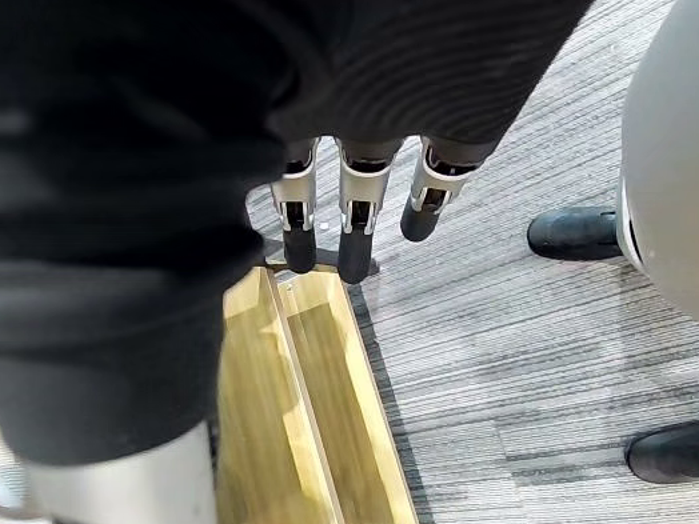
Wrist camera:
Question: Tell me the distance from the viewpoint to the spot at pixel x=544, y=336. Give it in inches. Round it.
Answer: 22 in

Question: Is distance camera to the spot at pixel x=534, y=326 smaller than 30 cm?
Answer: no

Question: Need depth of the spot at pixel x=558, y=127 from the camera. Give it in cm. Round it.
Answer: 56 cm

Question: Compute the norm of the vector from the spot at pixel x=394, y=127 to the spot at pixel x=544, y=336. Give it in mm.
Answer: 545 mm

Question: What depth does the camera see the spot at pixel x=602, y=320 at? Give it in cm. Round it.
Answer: 52 cm

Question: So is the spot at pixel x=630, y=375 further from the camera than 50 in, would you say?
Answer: no

